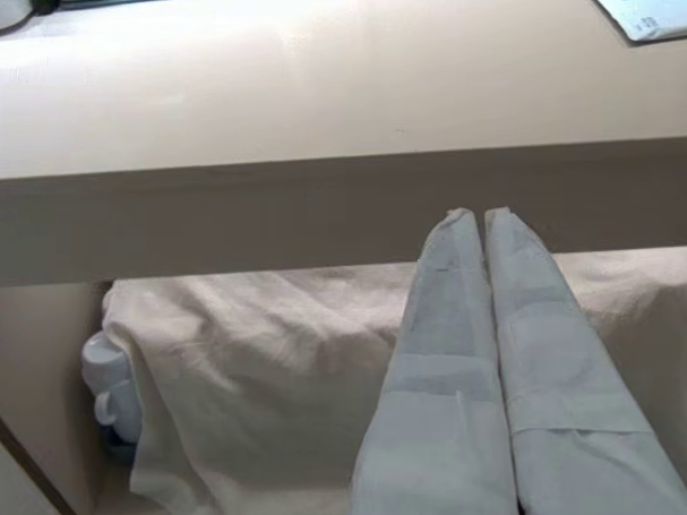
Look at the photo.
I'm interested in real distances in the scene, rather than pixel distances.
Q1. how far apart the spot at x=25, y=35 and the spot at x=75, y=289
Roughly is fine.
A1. 28 centimeters

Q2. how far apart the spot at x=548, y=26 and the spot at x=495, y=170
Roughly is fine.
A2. 18 centimeters

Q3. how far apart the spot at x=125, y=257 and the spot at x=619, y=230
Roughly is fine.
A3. 37 centimeters

